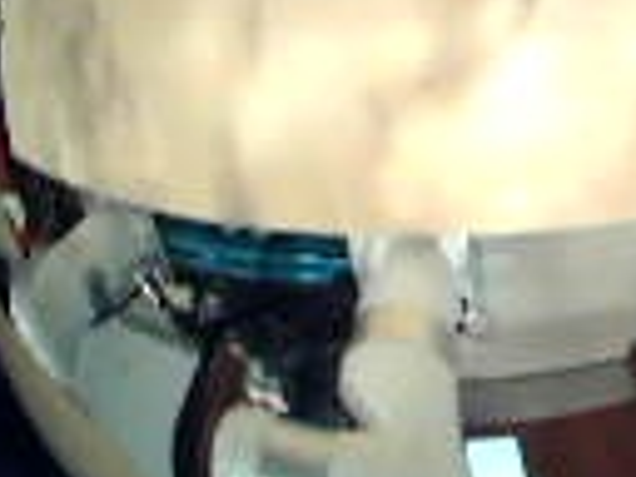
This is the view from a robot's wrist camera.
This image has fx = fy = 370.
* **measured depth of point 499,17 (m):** 0.26
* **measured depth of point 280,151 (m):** 0.41
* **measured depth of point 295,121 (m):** 0.39
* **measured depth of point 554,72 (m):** 0.26
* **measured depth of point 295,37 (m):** 0.34
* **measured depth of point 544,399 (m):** 1.70
